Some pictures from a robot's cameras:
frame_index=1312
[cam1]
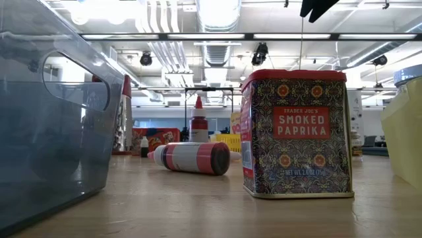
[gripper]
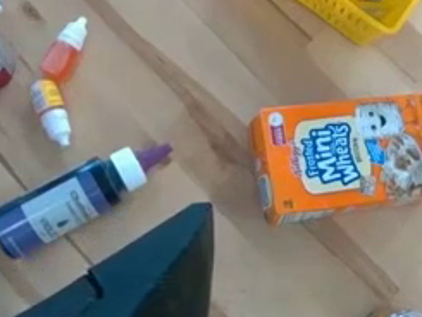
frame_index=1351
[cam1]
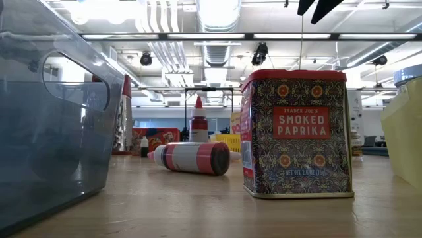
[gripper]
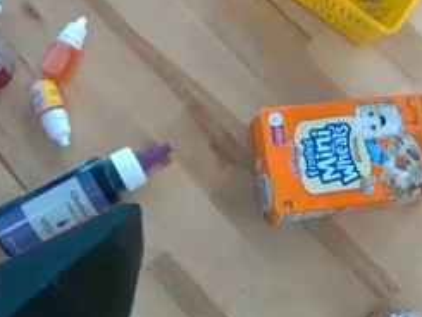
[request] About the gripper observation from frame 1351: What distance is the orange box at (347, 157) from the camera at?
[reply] 367 mm.
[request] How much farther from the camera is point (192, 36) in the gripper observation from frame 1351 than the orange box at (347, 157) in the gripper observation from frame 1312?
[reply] 63 mm.
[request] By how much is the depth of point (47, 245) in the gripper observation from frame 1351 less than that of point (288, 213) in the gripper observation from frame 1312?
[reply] 269 mm.
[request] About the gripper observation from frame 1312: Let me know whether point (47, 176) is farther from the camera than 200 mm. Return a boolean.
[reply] True
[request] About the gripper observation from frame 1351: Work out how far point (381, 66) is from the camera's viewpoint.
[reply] 430 mm.
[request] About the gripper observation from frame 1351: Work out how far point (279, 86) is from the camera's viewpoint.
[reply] 423 mm.
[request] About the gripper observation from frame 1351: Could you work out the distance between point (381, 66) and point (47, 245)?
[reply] 386 mm.
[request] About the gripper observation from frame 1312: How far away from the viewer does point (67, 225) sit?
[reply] 368 mm.
